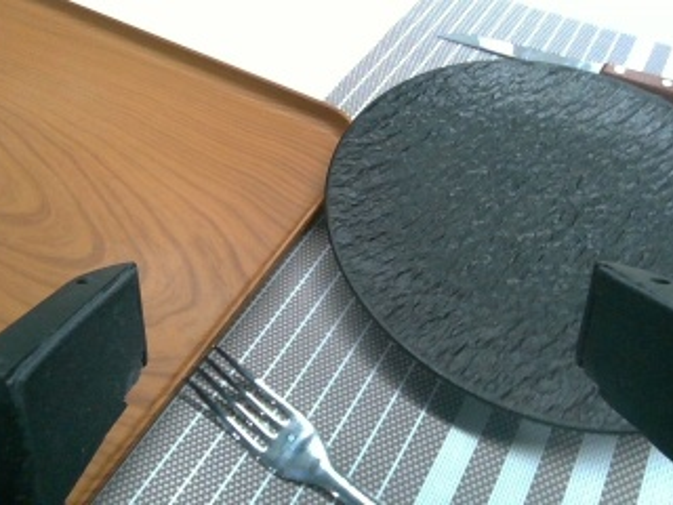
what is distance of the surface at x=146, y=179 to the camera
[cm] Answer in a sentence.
Measured from the camera, the surface at x=146, y=179 is 25.1 centimeters away.
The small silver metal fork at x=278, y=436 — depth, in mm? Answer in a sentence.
The small silver metal fork at x=278, y=436 sits 182 millimeters from the camera.
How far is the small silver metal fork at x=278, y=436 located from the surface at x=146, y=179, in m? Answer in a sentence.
From the small silver metal fork at x=278, y=436 to the surface at x=146, y=179 it is 0.157 meters.
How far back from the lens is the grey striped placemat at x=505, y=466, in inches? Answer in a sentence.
The grey striped placemat at x=505, y=466 appears at a camera distance of 7.0 inches.
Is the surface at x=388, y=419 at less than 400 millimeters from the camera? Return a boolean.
True
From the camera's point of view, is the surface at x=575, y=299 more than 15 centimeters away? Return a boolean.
True
